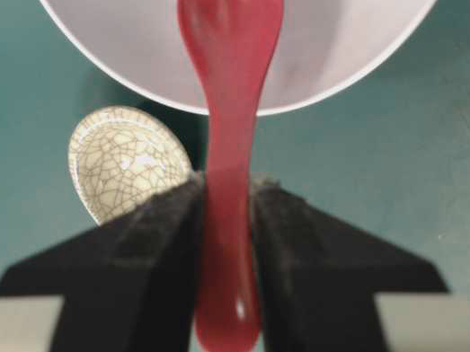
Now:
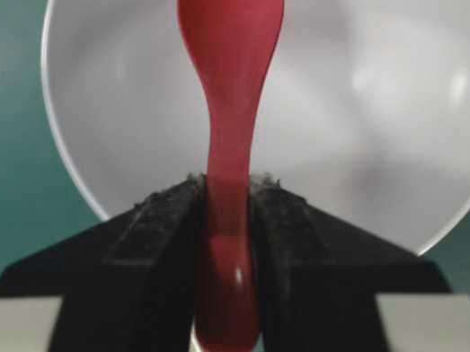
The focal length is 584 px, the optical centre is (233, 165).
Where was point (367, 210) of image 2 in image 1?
[337, 29]
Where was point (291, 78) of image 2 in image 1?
out of view
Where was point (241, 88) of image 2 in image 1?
moved
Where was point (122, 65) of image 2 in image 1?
out of view
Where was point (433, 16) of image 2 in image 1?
out of view
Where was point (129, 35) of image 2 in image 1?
out of view
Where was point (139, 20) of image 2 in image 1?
out of view
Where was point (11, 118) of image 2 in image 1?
out of view
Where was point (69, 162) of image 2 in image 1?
out of view
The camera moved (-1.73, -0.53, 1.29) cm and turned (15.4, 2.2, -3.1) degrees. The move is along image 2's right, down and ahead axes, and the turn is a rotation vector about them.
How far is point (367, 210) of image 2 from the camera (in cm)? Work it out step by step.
Match in image 1: (337, 29)
Lens distortion: small
Without the rotation = (337, 29) rotated by (-15.4, -2.2, 3.1) degrees = (314, 194)
Parallax in x = 314 − 367 = -53 px
Pixels from centre = 314 − 233 = 81 px
Depth = (focal length × move right − pixels from centre × move ahead) / parallax = (584 × (-1.73) − 81 × 1.29) / (-53) = (-1010.32 − 104.49) / (-53) = -1114.81 / (-53) = 21.0 cm
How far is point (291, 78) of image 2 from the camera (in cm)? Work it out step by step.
Match in image 1: out of view, so can't triangulate
Estimated depth ≈ 24.1 cm
